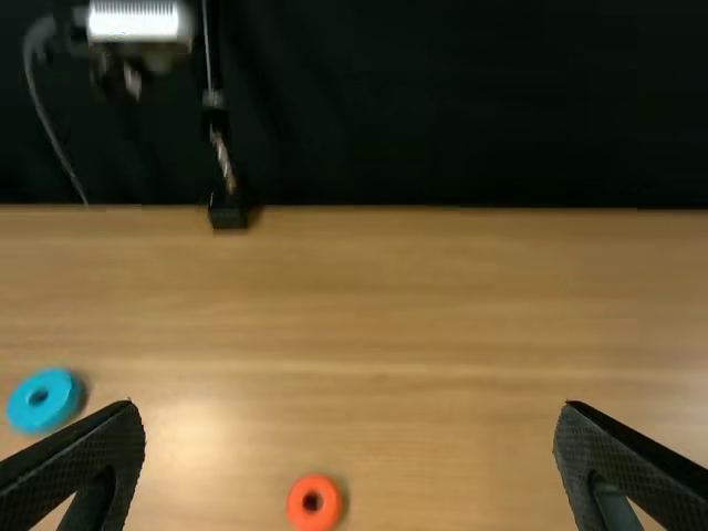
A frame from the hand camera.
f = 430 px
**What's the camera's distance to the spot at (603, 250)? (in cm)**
roughly 51 cm

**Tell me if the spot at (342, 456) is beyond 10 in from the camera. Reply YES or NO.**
YES

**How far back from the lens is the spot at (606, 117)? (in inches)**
roughly 22 in

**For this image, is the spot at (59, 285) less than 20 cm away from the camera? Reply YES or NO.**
NO

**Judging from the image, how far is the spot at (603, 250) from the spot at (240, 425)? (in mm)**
roughly 456 mm

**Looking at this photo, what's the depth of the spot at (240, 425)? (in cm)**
roughly 40 cm

